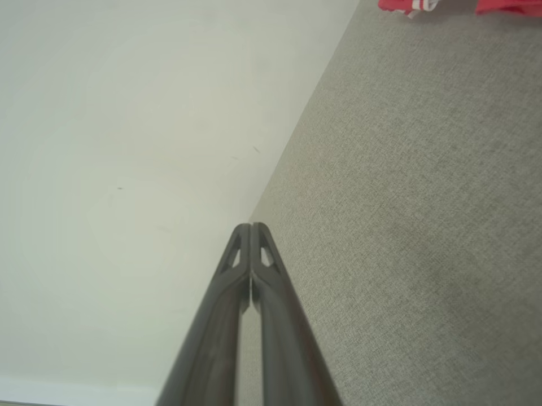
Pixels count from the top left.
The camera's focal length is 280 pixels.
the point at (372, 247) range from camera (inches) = 8
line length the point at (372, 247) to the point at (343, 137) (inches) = 6
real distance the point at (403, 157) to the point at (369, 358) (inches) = 6
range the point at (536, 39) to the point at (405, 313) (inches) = 7
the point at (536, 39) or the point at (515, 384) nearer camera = point at (515, 384)
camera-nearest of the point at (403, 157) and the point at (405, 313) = point at (405, 313)
